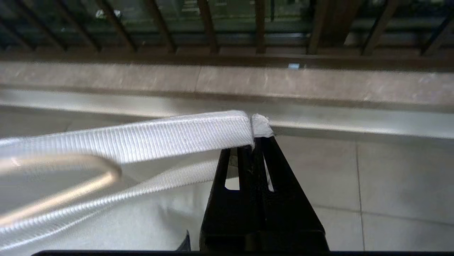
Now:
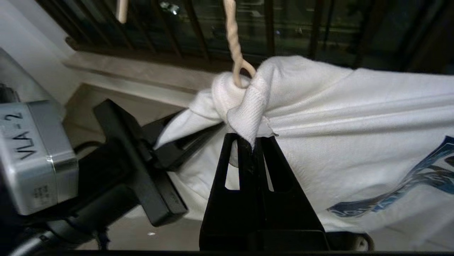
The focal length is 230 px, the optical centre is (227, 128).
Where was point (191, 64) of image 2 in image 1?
[77, 57]
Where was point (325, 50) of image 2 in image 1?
[223, 15]
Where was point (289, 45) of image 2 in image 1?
[181, 15]
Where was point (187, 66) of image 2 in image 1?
[73, 60]
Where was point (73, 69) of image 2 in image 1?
out of view
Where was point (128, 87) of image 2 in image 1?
[14, 98]
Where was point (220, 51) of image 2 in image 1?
[106, 35]
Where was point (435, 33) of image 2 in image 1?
out of view
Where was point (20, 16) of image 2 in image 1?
out of view
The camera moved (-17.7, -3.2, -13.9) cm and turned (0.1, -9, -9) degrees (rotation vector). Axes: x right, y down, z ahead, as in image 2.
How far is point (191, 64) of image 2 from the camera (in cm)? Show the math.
Match in image 1: (77, 57)
Lens distortion: small
Corrected for the turn = (77, 57) rotated by (-0.1, 9, 9) degrees = (135, 45)
Shift in x = 135 - 191 = -56 px
Pixels from centre = 135 - 227 = -92 px
Depth = (focal length * move right - pixels from centre * move ahead) / shift = (230 * (-17.7) - (-92) * (-13.9)) / (-56) = (-4071 - 1278.8) / (-56) = -5349.8 / (-56) = 95.5 cm
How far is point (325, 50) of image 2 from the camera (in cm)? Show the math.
Match in image 1: (223, 15)
Lens distortion: small
Corrected for the turn = (223, 15) rotated by (-0.1, 9, 9) degrees = (277, 17)
Shift in x = 277 - 325 = -48 px
Pixels from centre = 277 - 227 = 50 px
Depth = (focal length * move right - pixels from centre * move ahead) / shift = (230 * (-17.7) - 50 * (-13.9)) / (-48) = (-4071 - (-695)) / (-48) = -3376 / (-48) = 70.3 cm
